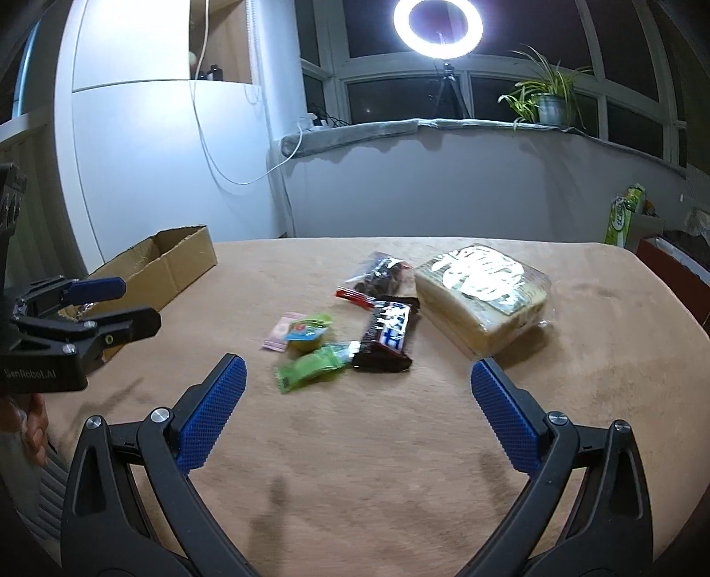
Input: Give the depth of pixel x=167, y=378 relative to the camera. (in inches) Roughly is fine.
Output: approx. 7in
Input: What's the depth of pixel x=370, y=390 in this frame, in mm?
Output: approx. 168mm
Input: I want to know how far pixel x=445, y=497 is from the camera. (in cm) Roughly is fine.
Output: approx. 10cm
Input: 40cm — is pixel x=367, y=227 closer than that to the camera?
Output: no
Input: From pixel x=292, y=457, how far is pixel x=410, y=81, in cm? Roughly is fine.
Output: approx. 162cm
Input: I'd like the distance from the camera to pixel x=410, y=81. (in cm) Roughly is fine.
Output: approx. 118cm
